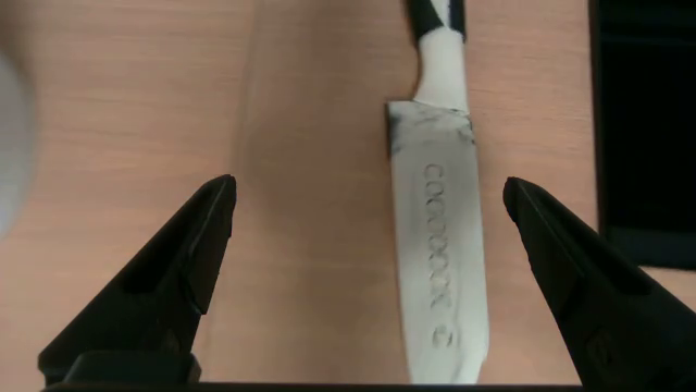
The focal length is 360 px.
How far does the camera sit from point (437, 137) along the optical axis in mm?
197

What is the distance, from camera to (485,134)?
0.210 m

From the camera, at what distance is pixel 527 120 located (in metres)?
0.212

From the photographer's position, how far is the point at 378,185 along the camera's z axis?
20.3 centimetres

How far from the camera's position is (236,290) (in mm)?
191

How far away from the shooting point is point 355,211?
0.657 feet

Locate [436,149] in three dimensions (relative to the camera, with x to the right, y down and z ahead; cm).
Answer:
(5.0, -2.5, 19.5)

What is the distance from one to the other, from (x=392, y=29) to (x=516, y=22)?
8.0cm

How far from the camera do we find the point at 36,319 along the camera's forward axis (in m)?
0.189

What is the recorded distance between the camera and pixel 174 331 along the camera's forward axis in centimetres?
7.9

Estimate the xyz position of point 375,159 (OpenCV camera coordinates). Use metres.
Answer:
(0.017, -0.021, 0.207)

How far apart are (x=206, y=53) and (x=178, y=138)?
2.32 inches

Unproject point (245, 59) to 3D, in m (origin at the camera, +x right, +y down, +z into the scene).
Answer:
(-0.064, -0.086, 0.224)

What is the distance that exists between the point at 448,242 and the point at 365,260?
0.148ft

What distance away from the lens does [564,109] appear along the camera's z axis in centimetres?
21.3

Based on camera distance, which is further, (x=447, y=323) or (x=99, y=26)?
(x=99, y=26)

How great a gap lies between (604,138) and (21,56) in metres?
0.365

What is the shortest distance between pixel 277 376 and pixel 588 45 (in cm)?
26.9

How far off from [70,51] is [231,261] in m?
0.177

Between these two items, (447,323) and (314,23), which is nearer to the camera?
(447,323)
